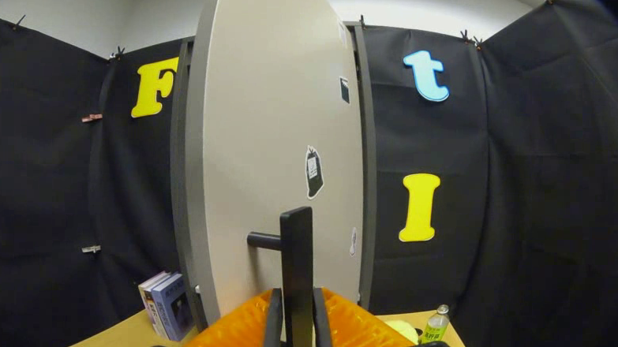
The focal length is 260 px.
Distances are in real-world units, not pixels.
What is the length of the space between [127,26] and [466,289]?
247.3 cm

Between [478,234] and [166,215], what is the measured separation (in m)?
1.324

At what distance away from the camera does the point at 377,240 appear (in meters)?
0.993

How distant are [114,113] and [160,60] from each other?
35.5 centimetres

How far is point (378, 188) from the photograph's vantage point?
991mm

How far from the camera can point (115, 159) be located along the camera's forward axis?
35.82 inches

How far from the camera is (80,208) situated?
790mm

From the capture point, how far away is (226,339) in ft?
0.273

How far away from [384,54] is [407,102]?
0.897 ft

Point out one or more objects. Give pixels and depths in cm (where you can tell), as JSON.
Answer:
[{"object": "small green bottle", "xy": [436, 323], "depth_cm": 51.3}, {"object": "black vertical bar handle", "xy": [297, 265]}]

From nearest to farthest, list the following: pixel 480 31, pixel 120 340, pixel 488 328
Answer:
pixel 120 340 < pixel 488 328 < pixel 480 31

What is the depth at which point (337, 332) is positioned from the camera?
0.298ft

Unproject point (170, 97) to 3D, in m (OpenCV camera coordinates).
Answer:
(-0.554, -0.357, 0.894)

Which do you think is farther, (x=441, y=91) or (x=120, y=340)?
(x=441, y=91)

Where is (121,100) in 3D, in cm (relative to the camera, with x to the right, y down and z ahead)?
(-85.1, -39.5, 91.8)

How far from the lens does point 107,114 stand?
0.919 m

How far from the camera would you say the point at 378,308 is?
98.9cm
